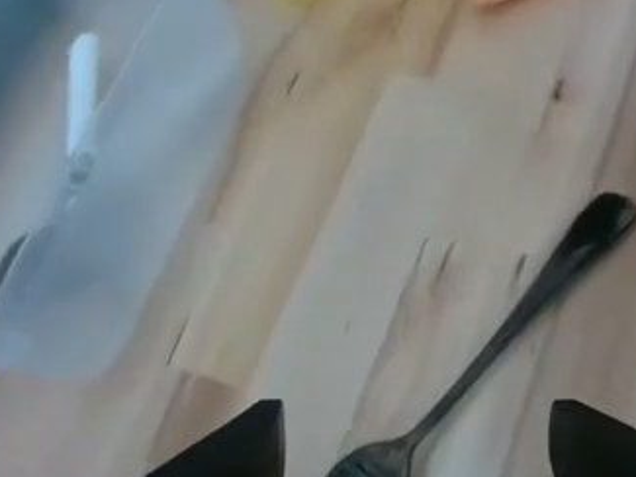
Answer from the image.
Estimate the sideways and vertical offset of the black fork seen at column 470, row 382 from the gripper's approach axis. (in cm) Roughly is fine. right by 3 cm / down by 4 cm
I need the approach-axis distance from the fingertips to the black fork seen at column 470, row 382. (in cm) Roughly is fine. around 9 cm
